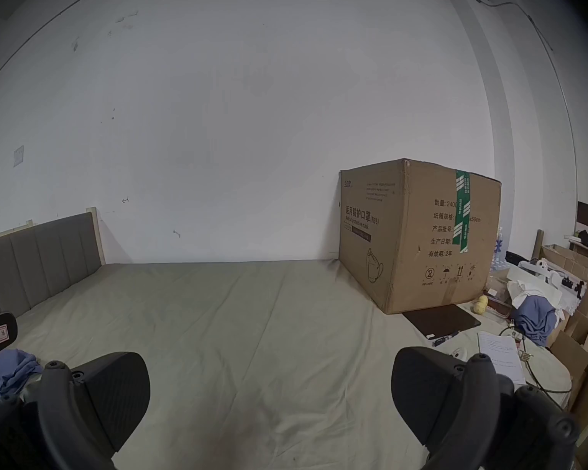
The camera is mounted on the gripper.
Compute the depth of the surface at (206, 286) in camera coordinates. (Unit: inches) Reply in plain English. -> The surface at (206, 286) lies at roughly 32.9 in from the camera.
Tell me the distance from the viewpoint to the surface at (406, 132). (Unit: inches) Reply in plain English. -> The depth at the surface at (406, 132) is 43.8 in.
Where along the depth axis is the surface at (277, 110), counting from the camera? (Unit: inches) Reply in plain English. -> In camera coordinates, the surface at (277, 110) has a depth of 40.8 in.
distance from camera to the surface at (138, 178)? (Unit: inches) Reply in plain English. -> The camera sees the surface at (138, 178) at a depth of 40.2 in.
